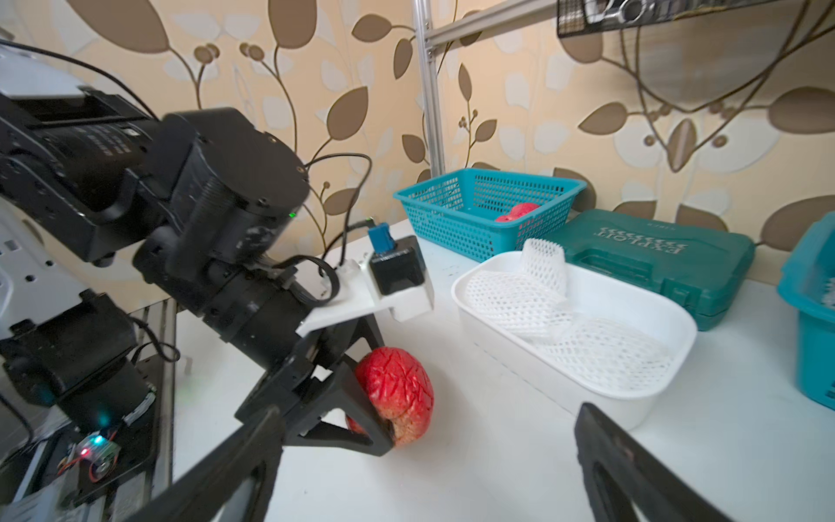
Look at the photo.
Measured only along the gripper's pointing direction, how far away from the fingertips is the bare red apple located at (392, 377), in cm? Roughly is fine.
Around 9 cm forward.
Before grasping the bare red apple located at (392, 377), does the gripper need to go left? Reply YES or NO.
YES
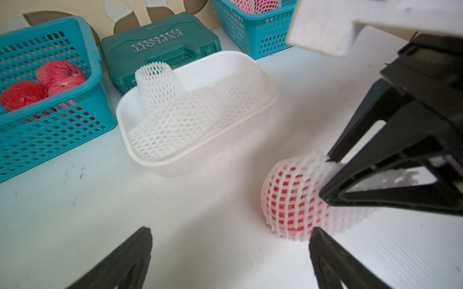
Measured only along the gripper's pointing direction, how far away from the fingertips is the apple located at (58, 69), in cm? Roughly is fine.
Around 27 cm forward.
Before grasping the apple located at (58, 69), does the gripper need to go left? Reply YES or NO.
YES
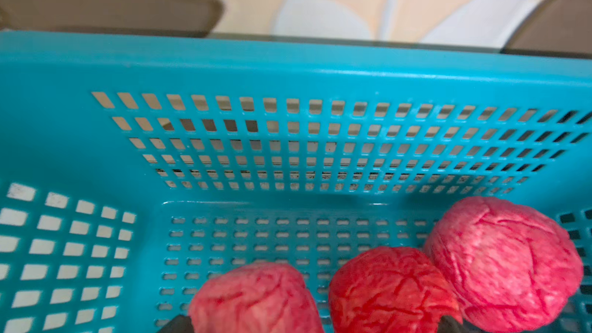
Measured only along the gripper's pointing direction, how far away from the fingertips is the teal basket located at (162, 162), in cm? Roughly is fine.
Around 8 cm forward.
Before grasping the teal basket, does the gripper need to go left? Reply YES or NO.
YES
